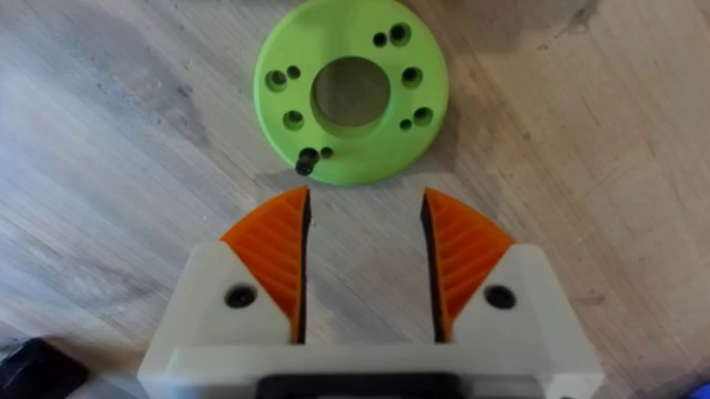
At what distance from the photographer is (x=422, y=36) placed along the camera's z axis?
0.578 ft

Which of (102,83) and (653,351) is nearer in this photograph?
(102,83)

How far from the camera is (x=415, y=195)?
0.763 ft

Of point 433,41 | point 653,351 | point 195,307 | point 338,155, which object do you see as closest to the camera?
point 195,307

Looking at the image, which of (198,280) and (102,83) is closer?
(198,280)

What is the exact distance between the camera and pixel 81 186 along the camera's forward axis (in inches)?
8.70

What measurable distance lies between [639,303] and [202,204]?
0.292 m

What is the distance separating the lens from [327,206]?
233mm

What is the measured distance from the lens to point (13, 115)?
20.3 centimetres

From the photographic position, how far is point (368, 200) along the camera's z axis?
0.232 metres

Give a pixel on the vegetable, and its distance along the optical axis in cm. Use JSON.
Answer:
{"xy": [352, 91], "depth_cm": 20.5}

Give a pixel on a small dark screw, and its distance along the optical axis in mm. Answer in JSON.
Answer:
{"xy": [304, 163], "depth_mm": 191}

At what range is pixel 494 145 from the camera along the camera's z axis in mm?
222

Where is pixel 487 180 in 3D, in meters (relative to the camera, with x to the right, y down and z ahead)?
(0.073, -0.008, 0.231)

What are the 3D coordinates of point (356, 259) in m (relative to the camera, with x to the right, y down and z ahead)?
(-0.002, 0.041, 0.251)

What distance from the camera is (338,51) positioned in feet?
0.578

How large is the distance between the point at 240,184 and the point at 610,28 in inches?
8.11

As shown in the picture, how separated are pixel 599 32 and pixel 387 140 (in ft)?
0.386

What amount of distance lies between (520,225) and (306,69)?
6.15 inches
